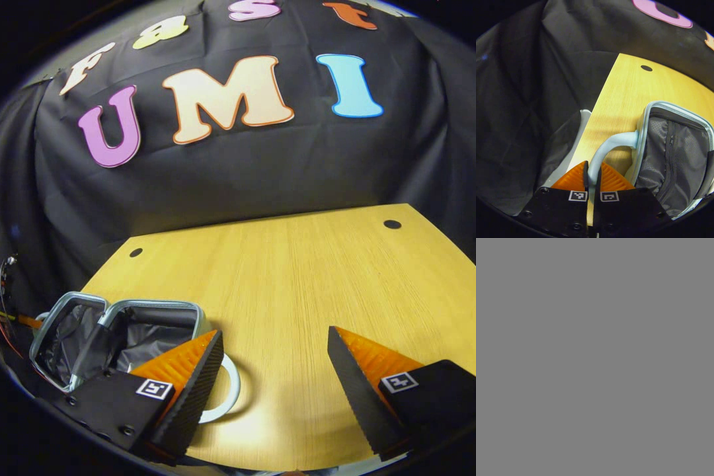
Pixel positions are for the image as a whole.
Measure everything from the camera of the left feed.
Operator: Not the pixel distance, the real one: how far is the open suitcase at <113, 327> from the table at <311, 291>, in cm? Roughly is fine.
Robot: 44 cm
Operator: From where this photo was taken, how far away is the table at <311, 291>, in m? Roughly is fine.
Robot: 0.40 m
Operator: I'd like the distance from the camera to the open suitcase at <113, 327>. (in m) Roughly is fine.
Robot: 0.36 m
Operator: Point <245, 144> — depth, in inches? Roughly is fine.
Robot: 22 in
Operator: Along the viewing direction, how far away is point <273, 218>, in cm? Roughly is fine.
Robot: 71 cm
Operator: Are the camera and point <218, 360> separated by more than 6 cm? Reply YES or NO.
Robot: YES
